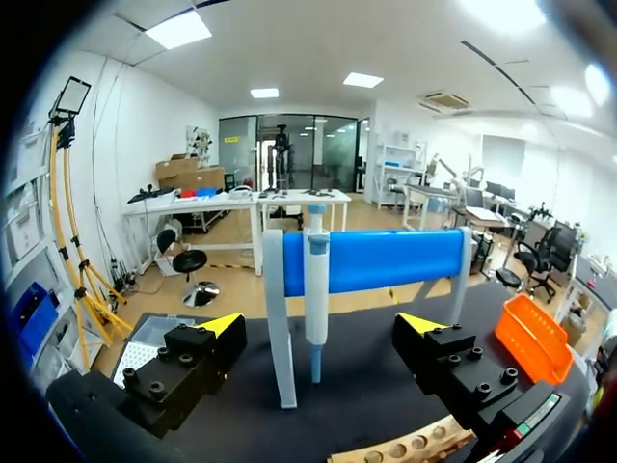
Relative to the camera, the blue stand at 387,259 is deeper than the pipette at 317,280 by 0.04 metres.
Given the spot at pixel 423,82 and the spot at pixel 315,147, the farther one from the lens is the spot at pixel 315,147.
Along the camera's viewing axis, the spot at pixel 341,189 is 5.84 metres out.
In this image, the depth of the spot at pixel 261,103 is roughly 4.42 metres.
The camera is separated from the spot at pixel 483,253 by 2.05 metres.
